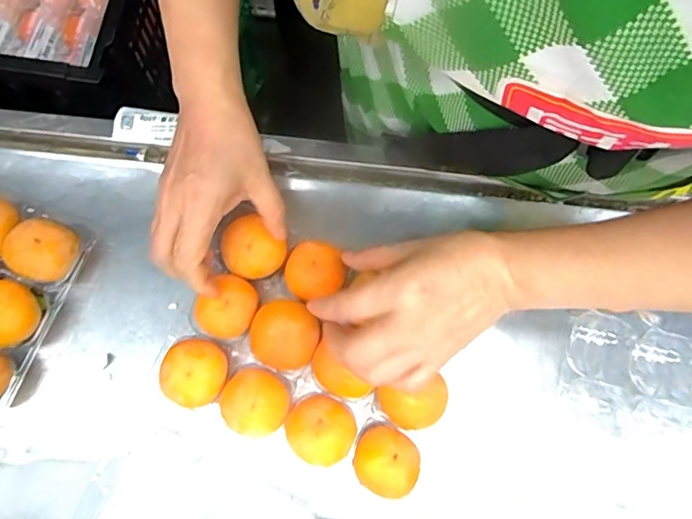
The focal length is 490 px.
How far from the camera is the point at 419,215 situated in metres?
0.440

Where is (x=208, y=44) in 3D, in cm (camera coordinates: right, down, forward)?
(-8.8, -13.7, 31.0)

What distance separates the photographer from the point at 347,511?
1.209 ft

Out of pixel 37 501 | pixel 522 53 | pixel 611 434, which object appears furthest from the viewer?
pixel 611 434

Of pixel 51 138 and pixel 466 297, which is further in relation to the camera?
pixel 51 138

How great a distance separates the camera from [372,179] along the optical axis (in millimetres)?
444

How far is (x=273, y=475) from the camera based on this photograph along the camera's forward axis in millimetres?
379

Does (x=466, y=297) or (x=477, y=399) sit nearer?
(x=466, y=297)

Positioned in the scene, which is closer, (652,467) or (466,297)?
(466,297)

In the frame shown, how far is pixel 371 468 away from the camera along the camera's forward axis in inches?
13.57

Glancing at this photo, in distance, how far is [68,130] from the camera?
16.38 inches

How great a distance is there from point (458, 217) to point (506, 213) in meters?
0.053

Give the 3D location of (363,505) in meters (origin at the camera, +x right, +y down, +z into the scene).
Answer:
(0.013, 0.185, 0.369)

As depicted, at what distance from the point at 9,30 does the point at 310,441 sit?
55.9 centimetres

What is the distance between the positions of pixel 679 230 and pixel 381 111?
23.5cm

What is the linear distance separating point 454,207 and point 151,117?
0.279m

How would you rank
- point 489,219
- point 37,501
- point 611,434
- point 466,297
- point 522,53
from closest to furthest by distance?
point 522,53 → point 466,297 → point 37,501 → point 611,434 → point 489,219

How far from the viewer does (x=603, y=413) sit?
1.292 feet

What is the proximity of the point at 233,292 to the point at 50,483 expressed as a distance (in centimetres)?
19.5

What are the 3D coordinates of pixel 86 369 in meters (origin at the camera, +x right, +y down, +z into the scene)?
(-0.209, 0.089, 0.390)

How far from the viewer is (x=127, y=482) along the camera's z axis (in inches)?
14.37

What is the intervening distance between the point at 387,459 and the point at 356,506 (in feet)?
0.183

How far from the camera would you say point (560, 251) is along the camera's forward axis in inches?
10.92
